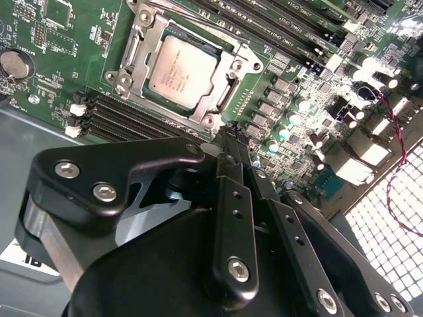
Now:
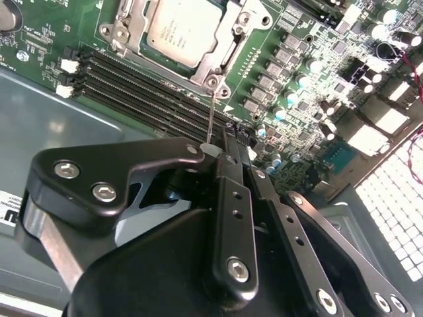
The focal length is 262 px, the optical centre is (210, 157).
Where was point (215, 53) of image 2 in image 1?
[211, 96]
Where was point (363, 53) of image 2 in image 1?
[346, 93]
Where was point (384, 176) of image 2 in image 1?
[370, 205]
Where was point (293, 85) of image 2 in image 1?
[284, 121]
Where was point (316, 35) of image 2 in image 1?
[304, 78]
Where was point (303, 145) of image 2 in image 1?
[296, 173]
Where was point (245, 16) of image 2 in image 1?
[238, 64]
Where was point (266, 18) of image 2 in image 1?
[257, 64]
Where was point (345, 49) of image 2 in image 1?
[330, 89]
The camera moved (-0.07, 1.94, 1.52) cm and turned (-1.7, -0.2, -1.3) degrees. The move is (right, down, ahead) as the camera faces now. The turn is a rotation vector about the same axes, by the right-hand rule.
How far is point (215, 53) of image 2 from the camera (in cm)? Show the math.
Same point in image 1: (211, 96)
Lens distortion: small
Without the rotation = (211, 96) rotated by (1.7, 0.2, 1.3) degrees = (213, 88)
Disparity in y = 88 - 53 = 35 px
Pixels from centre = 88 - 157 = -69 px
Depth = (focal length * move down - pixels from centre * move ahead) / disparity = (262 * 1.94 - (-69) * 1.52) / 35 = (508.28 - (-104.88)) / 35 = 613.16 / 35 = 17.5 cm
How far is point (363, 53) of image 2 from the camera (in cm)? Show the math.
Same point in image 1: (346, 93)
Lens distortion: small
Without the rotation = (346, 93) rotated by (1.7, 0.2, 1.3) degrees = (350, 88)
Disparity in y = 88 - 53 = 35 px
Pixels from centre = 88 - 157 = -69 px
Depth = (focal length * move down - pixels from centre * move ahead) / disparity = (262 * 1.94 - (-69) * 1.52) / 35 = (508.28 - (-104.88)) / 35 = 613.16 / 35 = 17.5 cm
